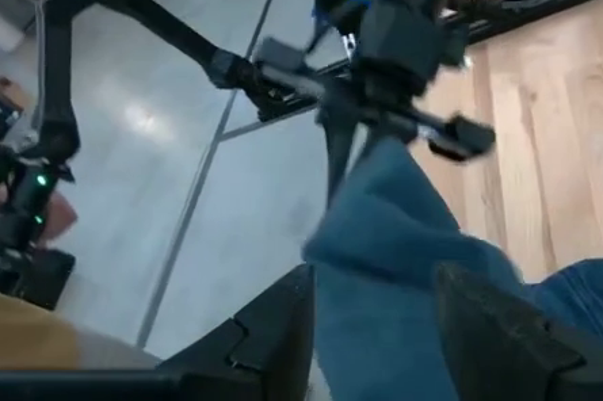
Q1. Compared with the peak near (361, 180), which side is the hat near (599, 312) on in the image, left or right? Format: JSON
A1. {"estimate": "right"}

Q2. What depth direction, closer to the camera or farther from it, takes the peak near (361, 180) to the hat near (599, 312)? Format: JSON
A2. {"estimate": "farther"}

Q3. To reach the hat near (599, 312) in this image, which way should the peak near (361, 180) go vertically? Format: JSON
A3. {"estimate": "down"}

